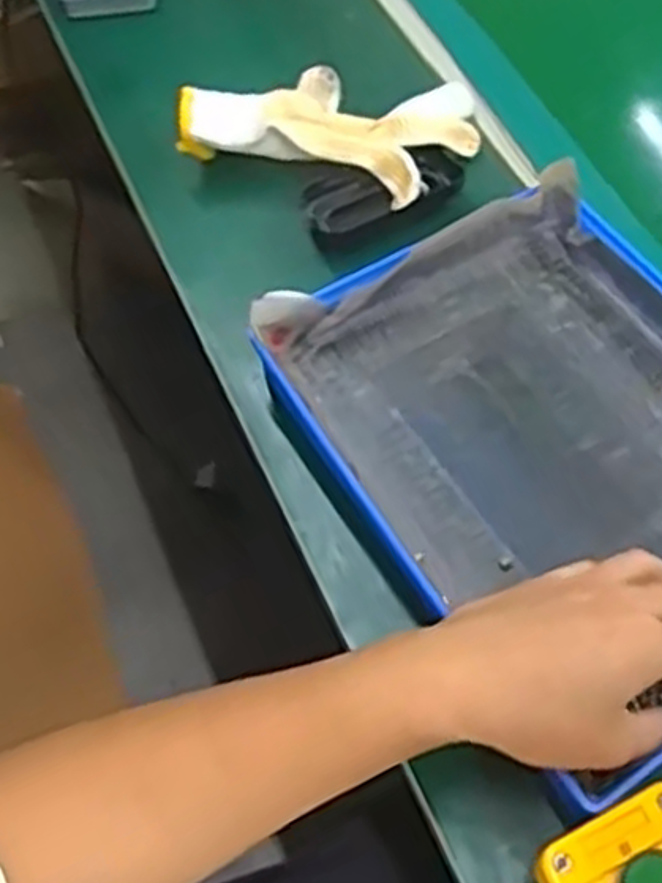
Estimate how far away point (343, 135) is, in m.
0.721
